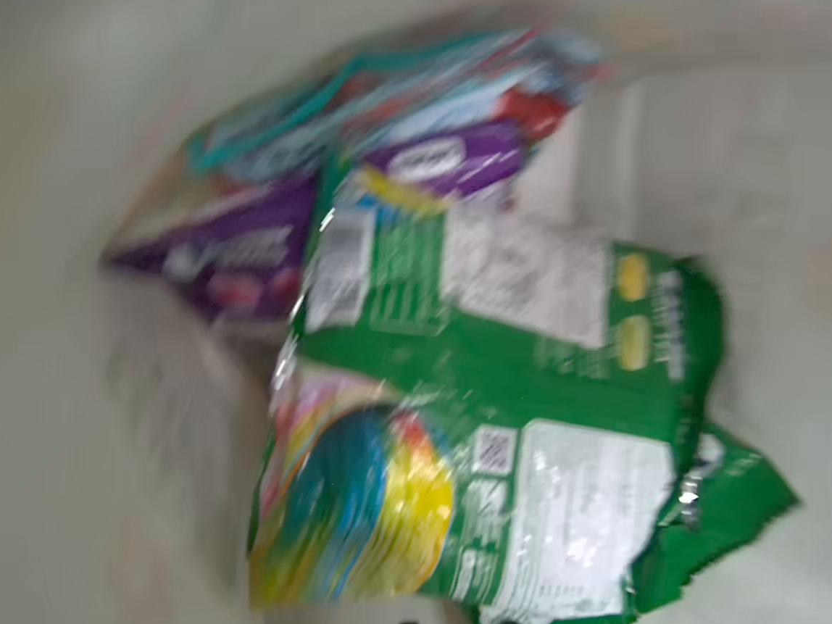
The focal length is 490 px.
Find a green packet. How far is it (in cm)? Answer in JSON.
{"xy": [501, 356], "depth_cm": 15.2}
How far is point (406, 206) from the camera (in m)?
0.149
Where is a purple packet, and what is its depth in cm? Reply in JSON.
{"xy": [467, 163], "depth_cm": 16.0}
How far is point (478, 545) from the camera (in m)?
0.150
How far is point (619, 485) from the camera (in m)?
0.162
